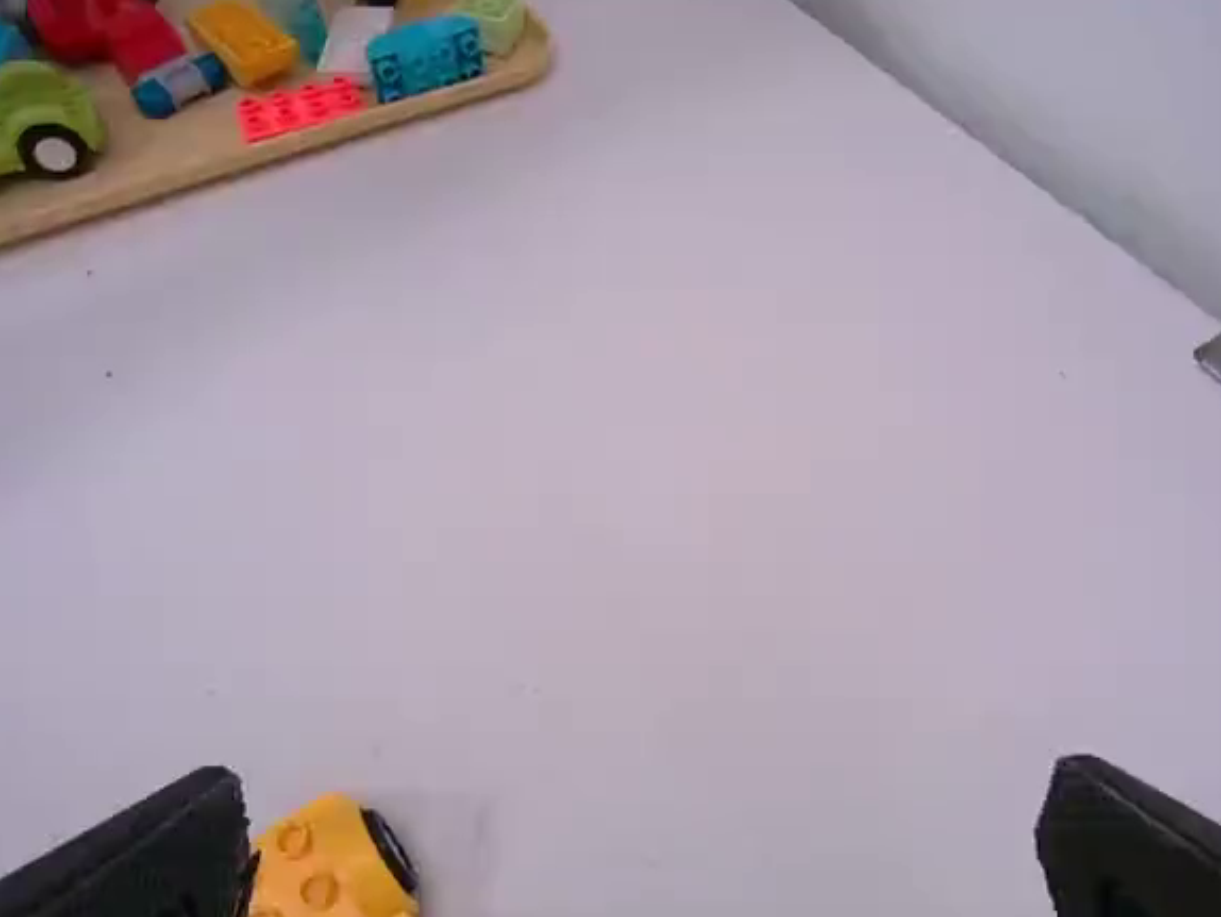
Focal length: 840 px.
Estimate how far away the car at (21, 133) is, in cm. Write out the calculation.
Physical size ≈ 5.6 cm
Edges: (1, 66), (34, 174)
Apparent size = √((34 − 1)² + (174 − 66)²) = 113 px
Distance = focal length × physical size / apparent size = 840 × 5.6 / 113 = 41.6 cm
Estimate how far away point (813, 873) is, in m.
0.252
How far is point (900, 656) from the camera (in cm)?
28.9
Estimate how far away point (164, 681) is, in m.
0.281
